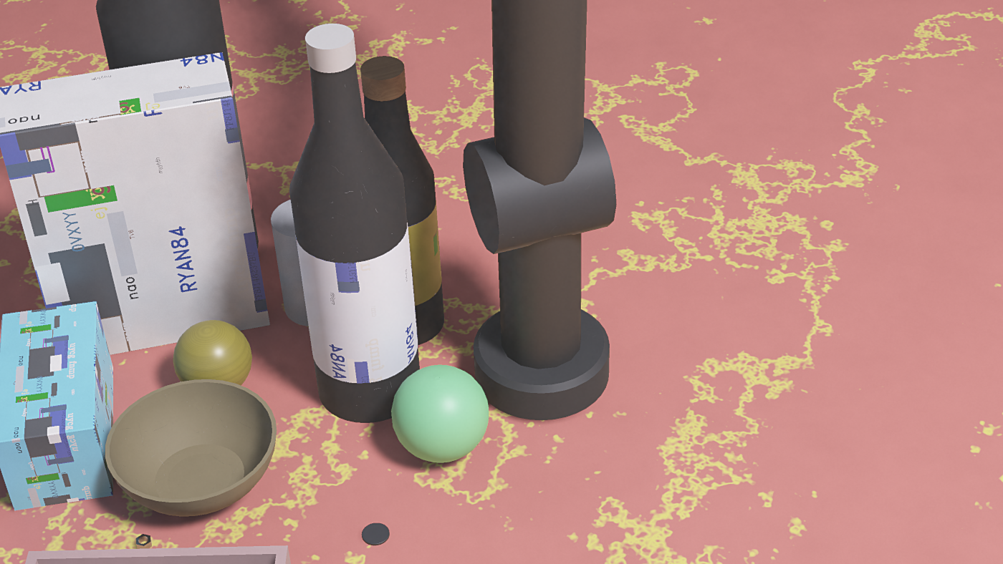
Prompt: Is the separation between the nut at (x=142, y=539) and the camera under 60 centimetres?
Response: no

Prompt: Give me the range from the camera to the bowl at (x=192, y=446). Measure in cm. Reply in plain English.
Response: Along the camera's viewing axis, the bowl at (x=192, y=446) is 114.4 centimetres out.

Prompt: What distance separates the box at (x=55, y=406) from the camera? Measure in cm. Reply in plain English.
Response: The image puts the box at (x=55, y=406) at a depth of 108.9 centimetres.

Prompt: Let me know the depth of the coin at (x=375, y=534). Measure in cm. Reply in plain English.
Response: The distance between the lens and the coin at (x=375, y=534) is 108.0 centimetres.

Prompt: Tell me the distance from the camera to the point at (x=288, y=396). Measure in cm. Reply in plain English.
Response: The point at (x=288, y=396) is at a depth of 118.7 centimetres.

Prompt: How far is the nut at (x=142, y=539) away from the point at (x=137, y=470)? Measure in cm. Reply in plain English.
Response: Measured in 3D, the distance from the nut at (x=142, y=539) to the point at (x=137, y=470) is 5.4 centimetres.

Prompt: Guess how far the point at (x=481, y=182) is from the lens. Measure in cm. Reply in plain English.
Response: Measured from the camera, the point at (x=481, y=182) is 105.8 centimetres away.

Prompt: Distance, the box at (x=55, y=406) to the coin at (x=375, y=534)? Measure in cm. Reply in plain English.
Response: The box at (x=55, y=406) and the coin at (x=375, y=534) are 23.3 centimetres apart.

